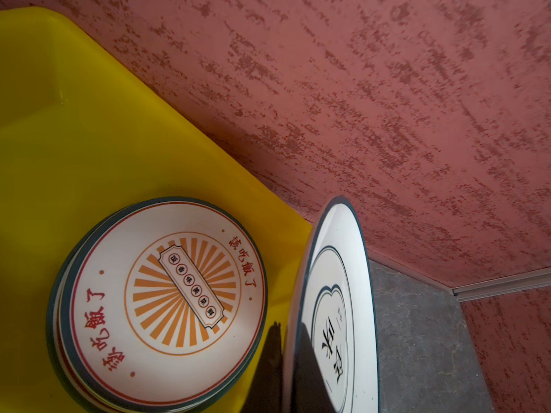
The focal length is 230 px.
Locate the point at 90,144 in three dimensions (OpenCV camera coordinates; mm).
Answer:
(-210, -67, 275)

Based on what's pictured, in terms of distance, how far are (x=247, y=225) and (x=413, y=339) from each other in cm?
43.3

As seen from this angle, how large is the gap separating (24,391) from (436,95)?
1.432ft

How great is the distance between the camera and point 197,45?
9.11 inches

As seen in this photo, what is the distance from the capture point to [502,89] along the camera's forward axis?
228 mm

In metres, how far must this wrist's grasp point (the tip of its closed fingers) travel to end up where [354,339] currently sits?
0.122

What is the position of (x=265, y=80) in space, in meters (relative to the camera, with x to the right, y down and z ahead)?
(-0.010, -0.127, 0.250)

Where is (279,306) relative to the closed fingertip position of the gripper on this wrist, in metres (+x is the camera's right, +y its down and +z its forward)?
(0.002, 0.066, 0.195)

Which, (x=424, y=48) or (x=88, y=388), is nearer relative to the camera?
(x=88, y=388)

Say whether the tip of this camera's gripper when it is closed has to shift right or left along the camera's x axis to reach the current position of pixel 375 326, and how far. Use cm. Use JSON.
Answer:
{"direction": "right", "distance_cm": 8.9}

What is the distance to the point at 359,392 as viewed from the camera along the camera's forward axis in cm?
17.9

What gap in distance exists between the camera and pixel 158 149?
0.269 meters

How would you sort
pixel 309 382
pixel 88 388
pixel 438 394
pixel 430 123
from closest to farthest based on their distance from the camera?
pixel 309 382 → pixel 88 388 → pixel 430 123 → pixel 438 394

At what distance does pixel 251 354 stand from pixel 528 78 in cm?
38.2

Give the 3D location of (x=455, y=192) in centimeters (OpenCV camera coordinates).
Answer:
(28.9, -2.0, 35.9)

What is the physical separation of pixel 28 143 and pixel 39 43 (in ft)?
0.295

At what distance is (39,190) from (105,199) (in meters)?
0.051

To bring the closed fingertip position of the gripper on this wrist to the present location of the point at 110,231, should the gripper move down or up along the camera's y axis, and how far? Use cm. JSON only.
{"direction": "up", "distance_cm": 2.9}

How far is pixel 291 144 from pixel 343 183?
11.1 centimetres

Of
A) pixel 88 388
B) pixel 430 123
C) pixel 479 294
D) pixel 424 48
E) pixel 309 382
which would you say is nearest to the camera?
pixel 309 382

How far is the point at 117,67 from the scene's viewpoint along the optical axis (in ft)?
0.755

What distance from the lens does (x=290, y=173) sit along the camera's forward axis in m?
0.362

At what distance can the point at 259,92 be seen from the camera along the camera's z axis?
262 millimetres

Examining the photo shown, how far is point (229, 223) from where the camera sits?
0.291 meters

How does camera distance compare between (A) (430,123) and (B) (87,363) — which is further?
(A) (430,123)

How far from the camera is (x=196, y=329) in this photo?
0.761 ft

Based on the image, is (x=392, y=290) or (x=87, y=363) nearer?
(x=87, y=363)
